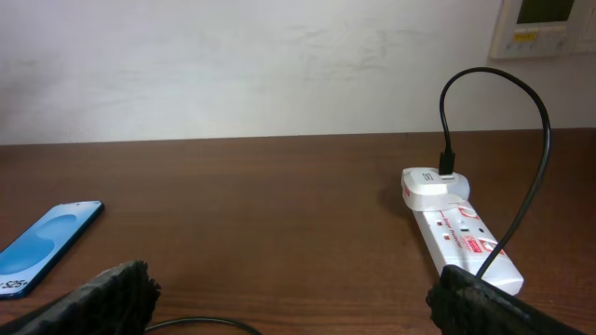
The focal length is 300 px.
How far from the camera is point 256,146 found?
1.959 ft

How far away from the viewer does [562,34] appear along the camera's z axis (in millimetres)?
511

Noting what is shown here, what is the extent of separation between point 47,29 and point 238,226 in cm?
54.4

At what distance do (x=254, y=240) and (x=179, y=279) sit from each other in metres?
0.091

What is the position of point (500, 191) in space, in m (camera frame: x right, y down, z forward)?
(0.291, 0.035, 0.425)

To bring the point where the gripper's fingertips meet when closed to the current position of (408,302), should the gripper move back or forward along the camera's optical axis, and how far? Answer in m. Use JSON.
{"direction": "forward", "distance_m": 0.182}

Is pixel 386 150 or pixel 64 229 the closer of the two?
pixel 64 229

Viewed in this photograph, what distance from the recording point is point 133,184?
19.40 inches

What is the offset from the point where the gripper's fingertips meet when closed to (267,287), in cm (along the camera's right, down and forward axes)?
(-2.7, 8.6, 20.7)

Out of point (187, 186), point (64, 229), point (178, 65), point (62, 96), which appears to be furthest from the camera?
point (62, 96)

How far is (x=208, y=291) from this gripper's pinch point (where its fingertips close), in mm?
240

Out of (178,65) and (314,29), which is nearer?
(314,29)

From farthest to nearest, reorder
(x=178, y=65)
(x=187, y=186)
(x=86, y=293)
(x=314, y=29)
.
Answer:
1. (x=178, y=65)
2. (x=314, y=29)
3. (x=187, y=186)
4. (x=86, y=293)

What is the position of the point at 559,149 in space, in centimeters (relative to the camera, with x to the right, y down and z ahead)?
(46.3, -3.0, 52.5)

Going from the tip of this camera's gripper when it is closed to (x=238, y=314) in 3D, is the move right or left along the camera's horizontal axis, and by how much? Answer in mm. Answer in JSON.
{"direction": "left", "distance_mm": 51}

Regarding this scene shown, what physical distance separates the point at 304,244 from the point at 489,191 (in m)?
0.281

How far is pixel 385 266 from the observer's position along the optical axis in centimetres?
31.6

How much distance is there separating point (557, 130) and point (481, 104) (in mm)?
160

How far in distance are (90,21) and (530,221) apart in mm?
765

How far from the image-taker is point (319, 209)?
40.6cm

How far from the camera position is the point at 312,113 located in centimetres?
61.6

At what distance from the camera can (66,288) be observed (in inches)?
12.24

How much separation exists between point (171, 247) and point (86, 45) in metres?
0.466

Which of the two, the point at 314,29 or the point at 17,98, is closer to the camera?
the point at 314,29

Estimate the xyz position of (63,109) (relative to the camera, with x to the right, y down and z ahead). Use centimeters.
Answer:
(-49.0, -12.1, 63.4)

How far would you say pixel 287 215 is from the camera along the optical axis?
40.0 cm

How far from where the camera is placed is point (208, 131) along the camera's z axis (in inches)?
25.36
